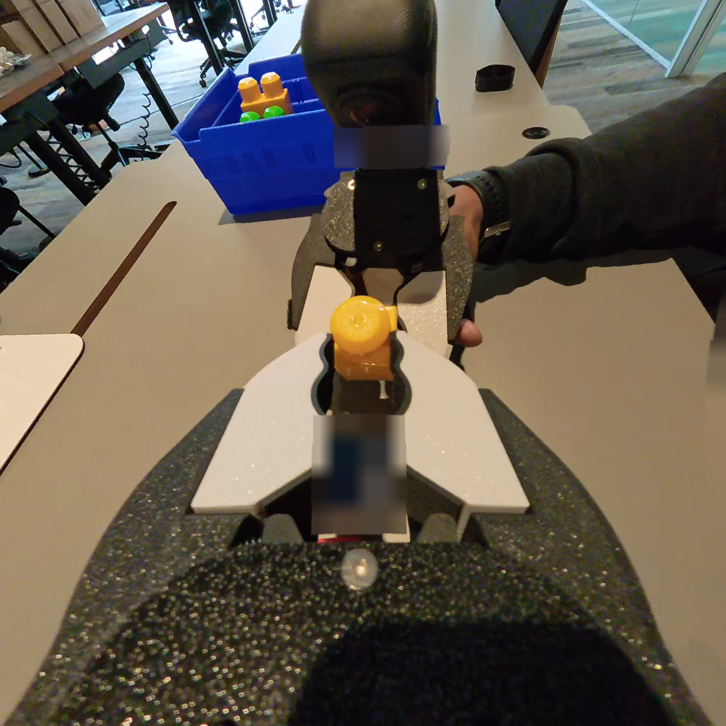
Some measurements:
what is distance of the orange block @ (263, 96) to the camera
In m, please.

Around 0.419 m.

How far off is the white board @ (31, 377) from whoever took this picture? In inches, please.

Around 12.0 in.

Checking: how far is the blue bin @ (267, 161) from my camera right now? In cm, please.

Maybe 35.0 cm.

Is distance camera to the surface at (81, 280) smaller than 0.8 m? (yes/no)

yes

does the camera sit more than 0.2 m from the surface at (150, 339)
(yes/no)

yes

